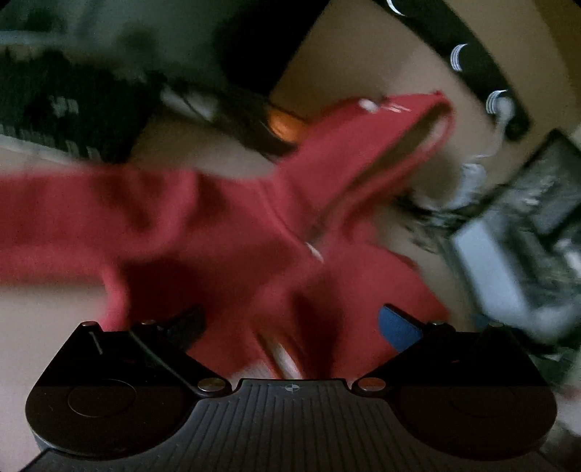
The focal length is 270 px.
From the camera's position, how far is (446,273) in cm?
48.9

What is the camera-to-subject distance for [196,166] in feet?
1.001

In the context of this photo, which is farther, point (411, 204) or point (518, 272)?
point (411, 204)

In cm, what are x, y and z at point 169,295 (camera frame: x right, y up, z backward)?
(-8.7, -3.9, -17.0)

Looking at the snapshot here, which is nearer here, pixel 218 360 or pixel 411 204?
pixel 218 360

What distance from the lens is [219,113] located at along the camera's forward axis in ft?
1.214

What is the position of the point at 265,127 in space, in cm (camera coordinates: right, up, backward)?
(-4.5, 16.7, -38.1)

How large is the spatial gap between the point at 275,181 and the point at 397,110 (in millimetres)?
167

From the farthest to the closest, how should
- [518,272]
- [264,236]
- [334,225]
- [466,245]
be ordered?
[466,245]
[518,272]
[334,225]
[264,236]

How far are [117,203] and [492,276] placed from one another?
59.6 cm

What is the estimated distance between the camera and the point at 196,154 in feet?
1.040

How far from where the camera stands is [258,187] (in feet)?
0.974

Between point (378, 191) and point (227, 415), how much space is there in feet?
1.024

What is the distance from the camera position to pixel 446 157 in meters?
0.477

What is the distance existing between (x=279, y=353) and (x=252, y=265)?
8.0 cm

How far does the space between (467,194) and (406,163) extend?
0.321m

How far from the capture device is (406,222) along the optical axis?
512 mm

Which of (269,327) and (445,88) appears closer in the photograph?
(269,327)

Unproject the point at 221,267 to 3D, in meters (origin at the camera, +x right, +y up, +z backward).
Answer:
(-0.061, -0.023, -0.216)

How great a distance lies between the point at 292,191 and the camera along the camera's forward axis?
295mm

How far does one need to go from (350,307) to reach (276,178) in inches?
6.30

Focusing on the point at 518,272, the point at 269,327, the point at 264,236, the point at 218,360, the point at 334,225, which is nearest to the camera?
the point at 218,360

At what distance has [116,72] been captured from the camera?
24.1cm
